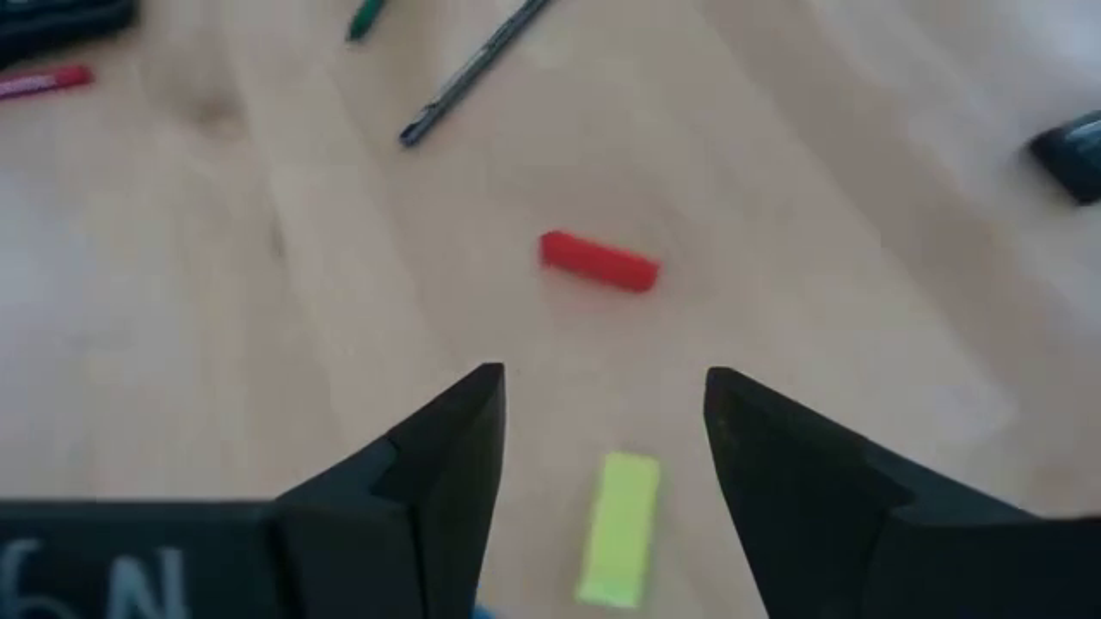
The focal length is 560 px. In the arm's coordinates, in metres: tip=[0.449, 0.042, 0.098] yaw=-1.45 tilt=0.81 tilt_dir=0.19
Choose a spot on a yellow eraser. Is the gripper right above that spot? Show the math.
Yellow eraser: at (618, 527)
Where the gripper would land: (599, 481)
Offset right in the picture ~ 0.006 m
Offset up in the picture ~ -0.015 m
Picture right, in the arm's axes = (cos(yaw), sin(yaw)) = (cos(-1.45), sin(-1.45)) = (0.121, -0.993)
Picture up, in the arm's axes = (-sin(yaw), cos(yaw)) = (0.993, 0.121)
Move = offset right * picture right + offset up * picture up = 0.006 * (0.121, -0.993) + (-0.015) * (0.993, 0.121) = (-0.014, -0.008) m
New position = tip + move = (0.449, 0.042) + (-0.014, -0.008) = (0.435, 0.034) m
Length of the move = sqrt((-0.014)**2 + (-0.008)**2) = 0.016 m
Lined up (within 0.02 m)? 0.016 < 0.02, so yes
